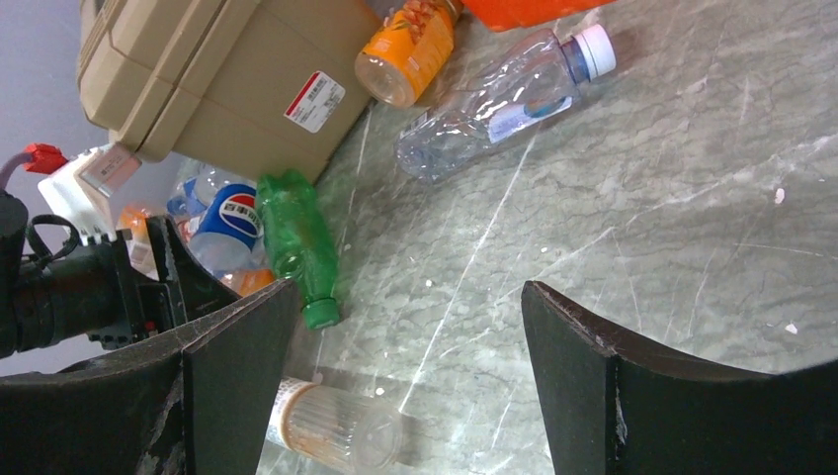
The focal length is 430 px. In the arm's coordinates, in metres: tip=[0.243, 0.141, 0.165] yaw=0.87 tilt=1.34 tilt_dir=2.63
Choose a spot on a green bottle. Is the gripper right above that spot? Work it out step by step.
Green bottle: at (297, 239)
Where the gripper would land: (576, 345)
Error right in the image ≈ -0.219 m
Error up in the image ≈ 0.107 m
Image right, in the arm's axes = (cos(yaw), sin(yaw)) = (cos(0.87), sin(0.87)) = (0.645, 0.764)
Image up, in the arm's axes = (-sin(yaw), cos(yaw)) = (-0.764, 0.645)
Move = error right * image right + error up * image up = -0.219 * (0.645, 0.764) + 0.107 * (-0.764, 0.645) = (-0.223, -0.098) m
Goal = tip + move = (0.243, 0.141) + (-0.223, -0.098) = (0.020, 0.043) m
Length of the move = sqrt((-0.223)^2 + (-0.098)^2) = 0.244 m
Lined up (within 0.02 m)? 0.244 >= 0.02, so no
